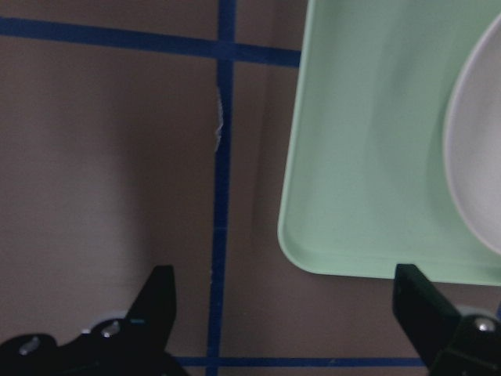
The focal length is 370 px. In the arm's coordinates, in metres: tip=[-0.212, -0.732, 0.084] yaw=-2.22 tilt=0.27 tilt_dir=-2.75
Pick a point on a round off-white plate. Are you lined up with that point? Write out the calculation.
Round off-white plate: pixel (472, 131)
Where the gripper would land: (245, 202)
Error right in the picture ~ 0.153 m
Error up in the picture ~ 0.040 m
Picture right, in the arm's axes = (cos(yaw), sin(yaw)) = (cos(-2.22), sin(-2.22)) = (-0.605, -0.797)
Picture up, in the arm's axes = (-sin(yaw), cos(yaw)) = (0.797, -0.605)
Move = error right * picture right + error up * picture up = 0.153 * (-0.605, -0.797) + 0.040 * (0.797, -0.605) = (-0.061, -0.146) m
Goal = tip + move = (-0.212, -0.732) + (-0.061, -0.146) = (-0.273, -0.878) m
Length of the move = sqrt((-0.061)**2 + (-0.146)**2) = 0.158 m
Lined up (within 0.02 m)? 0.158 >= 0.02, so no
